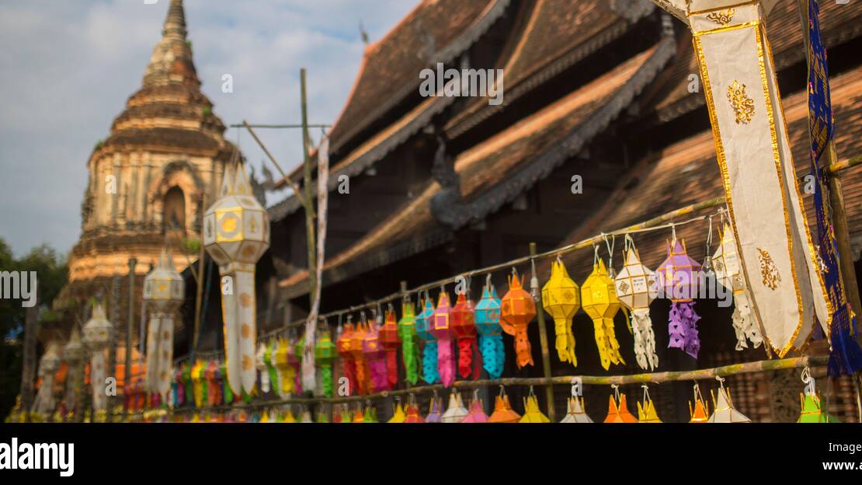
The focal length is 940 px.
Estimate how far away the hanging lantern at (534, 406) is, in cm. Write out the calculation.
Edge pixels: (530, 387), (530, 423)
Physical size ≈ 26.1 cm
Size in pixels = 423 − 387 = 36 px
Distance = focal length × physical size ÷ size in pixels = 940 × 26.1 ÷ 36 = 681.5 cm
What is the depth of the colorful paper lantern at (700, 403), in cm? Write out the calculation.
Edge pixels: (697, 383), (693, 422)
Physical size ≈ 23.6 cm
Size in pixels = √((697 − 693)² + (422 − 383)²) = 39 px
Distance = focal length × physical size ÷ size in pixels = 940 × 23.6 ÷ 39 = 568.8 cm
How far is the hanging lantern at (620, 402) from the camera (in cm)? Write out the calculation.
Edge pixels: (617, 386), (617, 423)
Physical size ≈ 24.3 cm
Size in pixels = 423 − 386 = 37 px
Distance = focal length × physical size ÷ size in pixels = 940 × 24.3 ÷ 37 = 617.4 cm
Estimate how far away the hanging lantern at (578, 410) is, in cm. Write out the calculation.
Edge pixels: (560, 420), (592, 420)
Physical size ≈ 22.1 cm
Size in pixels = 592 − 560 = 32 px
Distance = focal length × physical size ÷ size in pixels = 940 × 22.1 ÷ 32 = 649.2 cm
